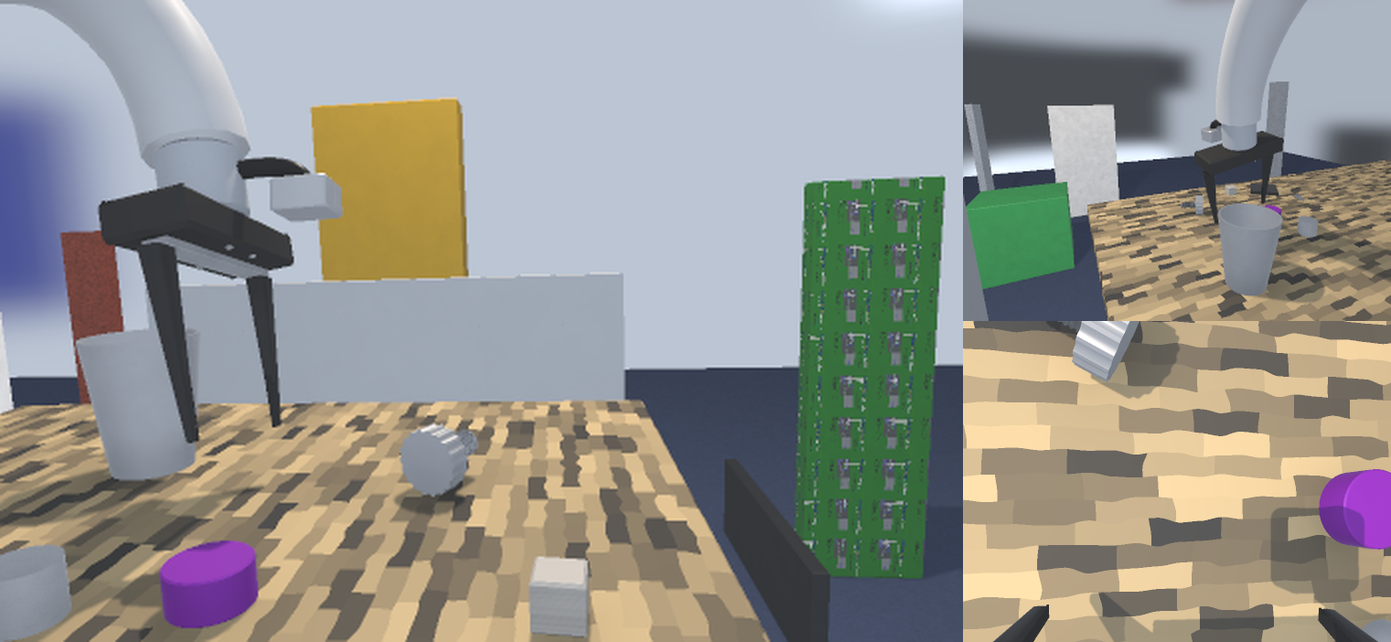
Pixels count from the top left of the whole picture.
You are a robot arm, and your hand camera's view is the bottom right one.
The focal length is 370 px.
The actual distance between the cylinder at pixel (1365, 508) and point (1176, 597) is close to 11.6cm.
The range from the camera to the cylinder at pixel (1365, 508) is 20.7cm.
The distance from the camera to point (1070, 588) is 18.8cm.
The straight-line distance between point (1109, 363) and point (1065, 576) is 10.8cm.
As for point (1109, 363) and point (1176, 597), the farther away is point (1176, 597).
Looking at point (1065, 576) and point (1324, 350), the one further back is point (1324, 350).
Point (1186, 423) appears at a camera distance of 20.9cm.
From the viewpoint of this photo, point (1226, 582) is 20.9cm away.
